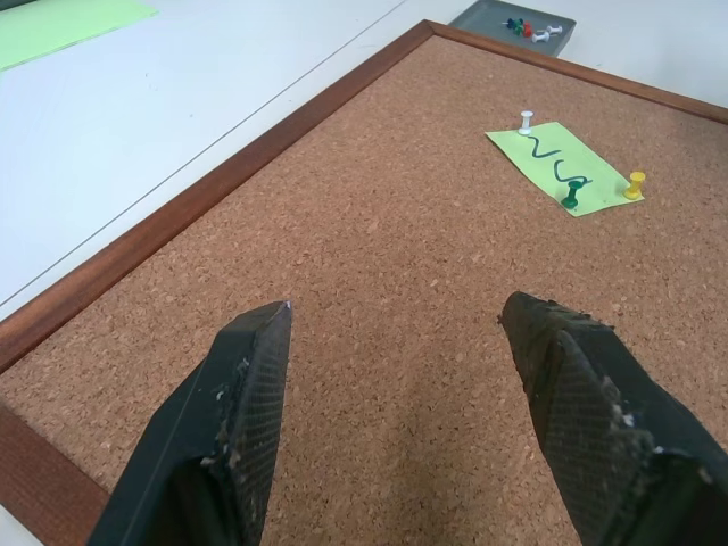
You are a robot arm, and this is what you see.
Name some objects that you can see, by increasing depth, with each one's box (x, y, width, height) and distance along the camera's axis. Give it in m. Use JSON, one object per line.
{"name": "cork board", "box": [0, 38, 728, 507], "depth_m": 0.209}
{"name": "green push pin", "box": [561, 181, 23, 28], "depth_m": 0.226}
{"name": "yellow push pin", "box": [623, 172, 23, 28], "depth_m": 0.233}
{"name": "green paper sheet", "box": [486, 122, 150, 94], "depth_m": 0.257}

